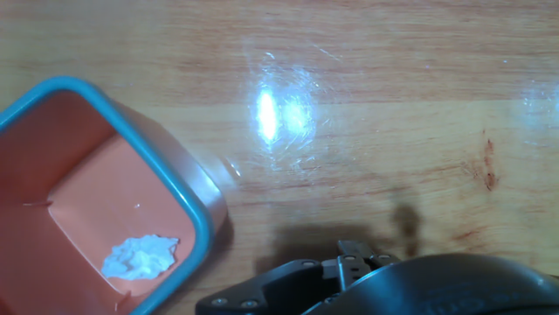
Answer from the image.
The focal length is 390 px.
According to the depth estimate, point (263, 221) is 402 mm from the camera.
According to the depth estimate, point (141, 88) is 404 mm from the camera.
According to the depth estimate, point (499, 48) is 405 mm from the camera.
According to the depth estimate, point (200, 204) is 262 mm from the camera.
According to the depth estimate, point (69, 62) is 404 mm from the camera.
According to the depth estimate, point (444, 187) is 403 mm from the camera.
